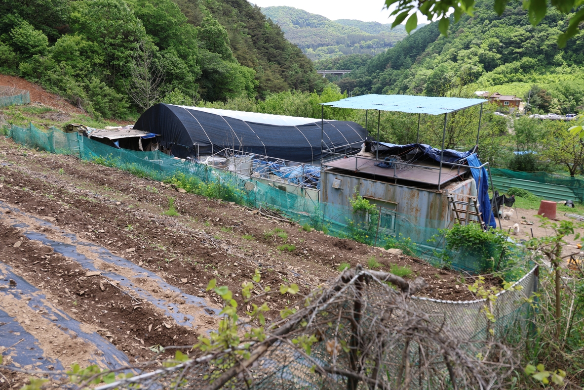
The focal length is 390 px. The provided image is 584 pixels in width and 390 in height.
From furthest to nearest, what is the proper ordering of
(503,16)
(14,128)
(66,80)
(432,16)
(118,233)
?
(503,16)
(66,80)
(14,128)
(118,233)
(432,16)

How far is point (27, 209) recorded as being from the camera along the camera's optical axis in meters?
11.7

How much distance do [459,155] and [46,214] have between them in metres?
13.6

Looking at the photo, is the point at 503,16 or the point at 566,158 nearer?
the point at 566,158

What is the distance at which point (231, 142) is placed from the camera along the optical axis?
21.2 m

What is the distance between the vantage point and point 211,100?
51.9 m

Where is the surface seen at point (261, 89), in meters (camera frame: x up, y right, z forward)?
(17.51, -4.98, 64.31)

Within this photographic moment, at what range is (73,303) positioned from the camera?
7098mm

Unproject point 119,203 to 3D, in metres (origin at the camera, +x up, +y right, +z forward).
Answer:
(-0.29, -5.87, 13.18)

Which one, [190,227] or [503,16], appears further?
[503,16]

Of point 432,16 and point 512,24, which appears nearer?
point 432,16

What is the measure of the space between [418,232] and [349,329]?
832cm

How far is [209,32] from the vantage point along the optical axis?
5499 cm

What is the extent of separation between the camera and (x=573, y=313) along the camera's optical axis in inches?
197

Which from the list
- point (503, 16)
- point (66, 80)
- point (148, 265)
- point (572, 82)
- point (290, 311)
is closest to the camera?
point (290, 311)

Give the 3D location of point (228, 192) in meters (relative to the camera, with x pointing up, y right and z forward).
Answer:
(0.11, -2.42, 14.73)

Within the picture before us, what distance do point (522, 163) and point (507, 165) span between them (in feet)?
2.96

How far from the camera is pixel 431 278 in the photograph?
342 inches

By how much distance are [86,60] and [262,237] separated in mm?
37058

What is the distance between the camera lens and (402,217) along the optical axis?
11.9m

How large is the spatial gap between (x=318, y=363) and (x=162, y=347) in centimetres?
394

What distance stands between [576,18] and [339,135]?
82.6 feet

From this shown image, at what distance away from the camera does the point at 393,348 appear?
2.97 metres
